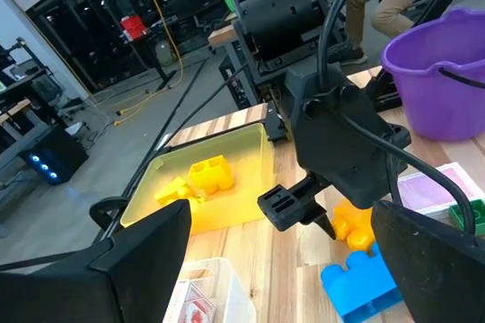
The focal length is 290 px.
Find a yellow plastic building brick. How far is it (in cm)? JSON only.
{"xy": [211, 171], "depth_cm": 51.6}
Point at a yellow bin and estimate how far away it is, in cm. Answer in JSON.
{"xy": [229, 209], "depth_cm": 44.0}
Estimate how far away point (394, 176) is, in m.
0.244
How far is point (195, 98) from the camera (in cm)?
345.5
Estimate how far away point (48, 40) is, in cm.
446.5
